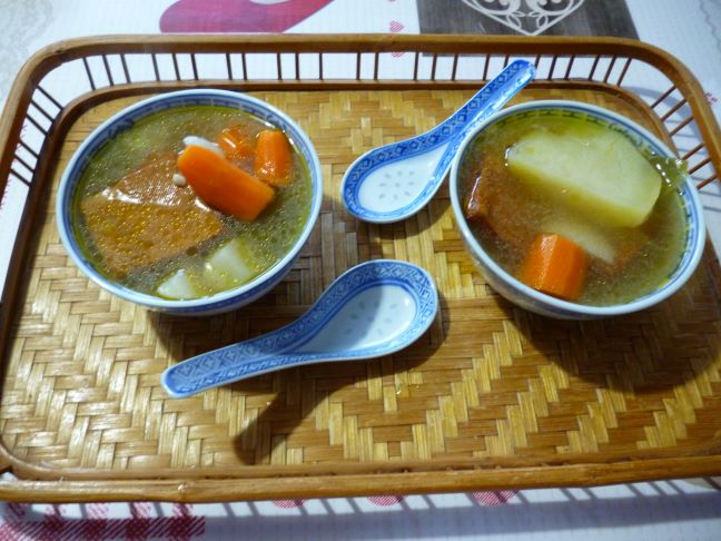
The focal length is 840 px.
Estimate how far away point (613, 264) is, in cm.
37.0
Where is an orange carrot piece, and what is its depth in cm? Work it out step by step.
Location: (224, 184)
Endpoints: (179, 156), (264, 208)
Span in the image = sqrt((264 - 179)^2 + (208 - 156)^2) = 100 px
Physical span: about 4.3 cm
Depth = focal length * physical span / span in the image = 840 * 4.3 / 100 = 36.1 cm
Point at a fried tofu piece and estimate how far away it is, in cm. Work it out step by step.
Location: (147, 218)
Endpoints: (89, 230), (215, 210)
Span in the image = sqrt((215 - 89)^2 + (230 - 210)^2) = 128 px
Physical span: about 5.5 cm
Depth = focal length * physical span / span in the image = 840 * 5.5 / 128 = 36.1 cm
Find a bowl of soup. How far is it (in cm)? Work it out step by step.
Location: (189, 200)
Endpoints: (58, 229), (321, 174)
Span in the image = sqrt((321 - 58)^2 + (229 - 174)^2) = 269 px
Physical span: about 11.8 cm
Depth = focal length * physical span / span in the image = 840 * 11.8 / 269 = 36.8 cm
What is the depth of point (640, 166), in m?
0.387
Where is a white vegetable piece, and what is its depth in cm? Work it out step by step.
Location: (589, 171)
Endpoints: (515, 144), (657, 197)
Span in the image = sqrt((657 - 515)^2 + (197 - 144)^2) = 152 px
Physical span: about 6.9 cm
Depth = focal length * physical span / span in the image = 840 * 6.9 / 152 = 38.1 cm
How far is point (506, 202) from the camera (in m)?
0.382
